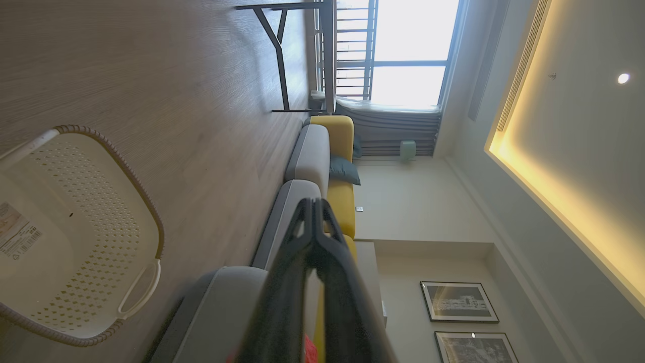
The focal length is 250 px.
Q: please estimate depth for point <556, 51>
[A] 0.67 m
[B] 2.00 m
[C] 0.96 m
[D] 1.39 m
A: [B]
Q: Which is farther out, point <368, 89> or point <553, 199>?
[A] point <553, 199>
[B] point <368, 89>
A: [B]
Q: Estimate the distance from the camera to point <533, 175>.
[A] 2.36 m
[B] 1.38 m
A: [A]
Q: How far from the camera would you say point <440, 214> is?
[A] 3.07 m
[B] 6.21 m
[C] 2.15 m
[D] 4.37 m
A: [A]
Q: hey which is further back, point <239, 261> or point <498, 183>
[A] point <239, 261>
[B] point <498, 183>
A: [B]
Q: Estimate the true distance between point <368, 89> and point <533, 175>.
[A] 1.40 m
[B] 4.20 m
[C] 2.42 m
[D] 7.28 m
A: [C]
